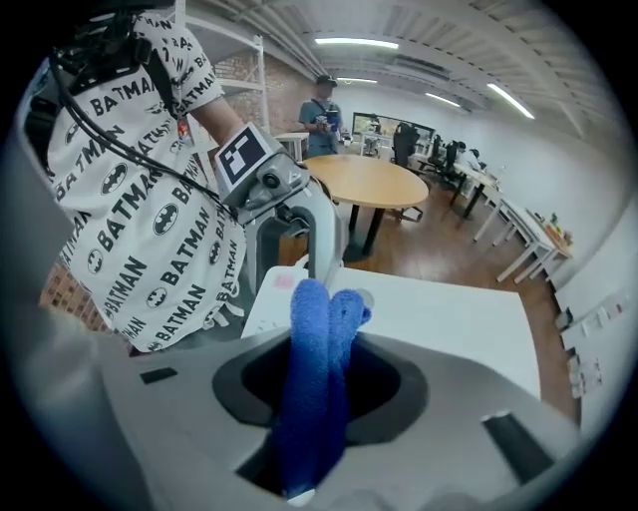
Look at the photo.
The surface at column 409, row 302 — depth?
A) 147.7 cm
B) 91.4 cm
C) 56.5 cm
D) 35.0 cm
D) 35.0 cm

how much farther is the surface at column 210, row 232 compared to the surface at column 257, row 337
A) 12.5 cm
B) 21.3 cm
A) 12.5 cm

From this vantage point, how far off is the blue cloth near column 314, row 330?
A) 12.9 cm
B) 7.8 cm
B) 7.8 cm

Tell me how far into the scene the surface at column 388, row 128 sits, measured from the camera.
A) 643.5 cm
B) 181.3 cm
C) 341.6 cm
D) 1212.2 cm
C) 341.6 cm

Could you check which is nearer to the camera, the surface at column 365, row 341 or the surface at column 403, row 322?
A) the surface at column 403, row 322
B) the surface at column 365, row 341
B) the surface at column 365, row 341

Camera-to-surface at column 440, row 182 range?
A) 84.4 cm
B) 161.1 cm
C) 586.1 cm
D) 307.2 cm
D) 307.2 cm

